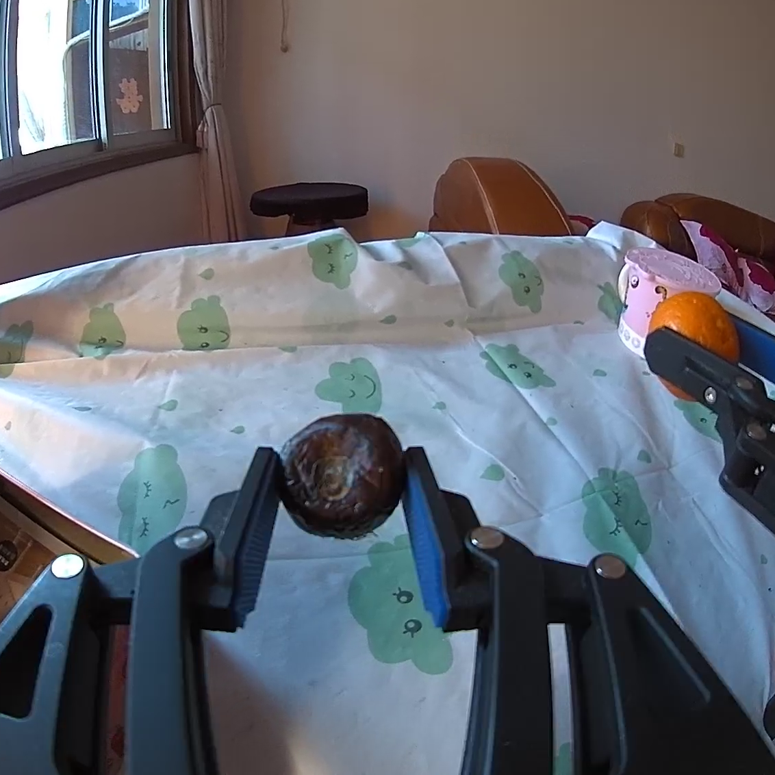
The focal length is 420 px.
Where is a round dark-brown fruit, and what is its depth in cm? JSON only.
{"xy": [345, 464], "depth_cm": 10.8}
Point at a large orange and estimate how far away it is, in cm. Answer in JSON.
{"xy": [695, 315], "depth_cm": 11.6}
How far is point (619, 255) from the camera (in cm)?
39.2
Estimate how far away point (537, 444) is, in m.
0.222
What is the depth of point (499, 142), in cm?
203.6
